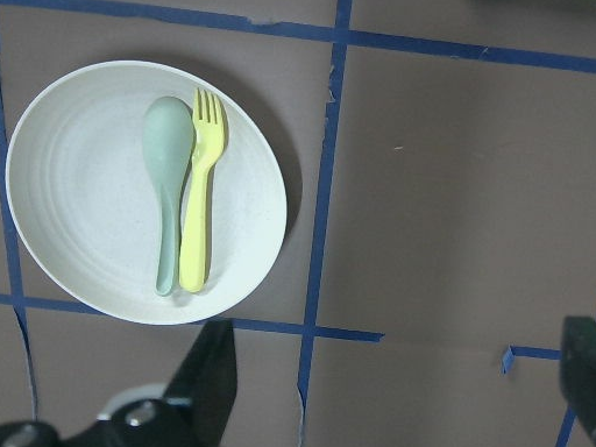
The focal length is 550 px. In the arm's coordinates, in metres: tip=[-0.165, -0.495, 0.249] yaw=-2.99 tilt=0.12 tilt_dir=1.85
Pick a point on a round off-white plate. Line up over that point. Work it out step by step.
Round off-white plate: pixel (83, 201)
Where the gripper would land: (374, 141)
Offset right in the picture: about -0.221 m
Offset up in the picture: about -0.040 m
Picture right, in the arm's axes = (cos(yaw), sin(yaw)) = (cos(-2.99), sin(-2.99)) = (-0.989, -0.151)
Picture up, in the arm's axes = (-sin(yaw), cos(yaw)) = (0.151, -0.989)
Move = offset right * picture right + offset up * picture up = -0.221 * (-0.989, -0.151) + (-0.040) * (0.151, -0.989) = (0.213, 0.073) m
Goal = tip + move = (-0.165, -0.495) + (0.213, 0.073) = (0.048, -0.422) m
Length of the move = sqrt(0.213^2 + 0.073^2) = 0.225 m
Lined up before moving (within 0.02 m)? 0.225 >= 0.02, so no
